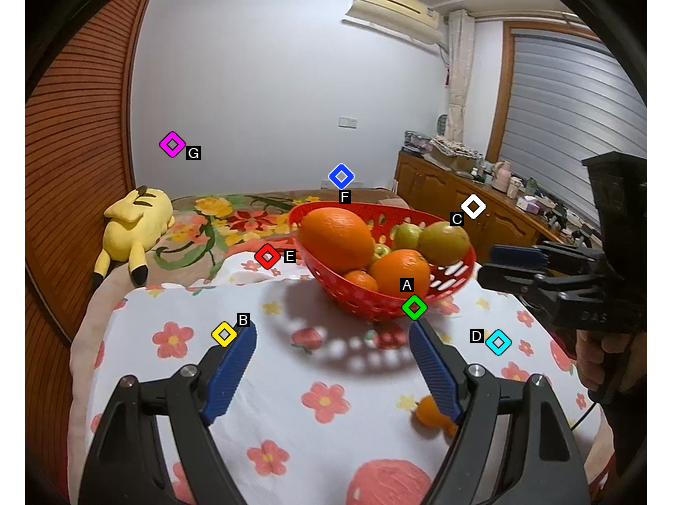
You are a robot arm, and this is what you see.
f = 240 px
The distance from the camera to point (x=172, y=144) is 145 centimetres.
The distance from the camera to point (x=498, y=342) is 28 centimetres.
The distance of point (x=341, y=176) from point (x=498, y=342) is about 209 centimetres.
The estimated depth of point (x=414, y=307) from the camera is 23 centimetres.
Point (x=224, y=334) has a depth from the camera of 24 centimetres.
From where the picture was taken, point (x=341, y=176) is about 216 centimetres away.
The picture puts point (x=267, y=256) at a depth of 72 centimetres.
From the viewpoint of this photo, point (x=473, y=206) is 144 centimetres away.
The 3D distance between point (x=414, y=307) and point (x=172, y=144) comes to 209 centimetres.
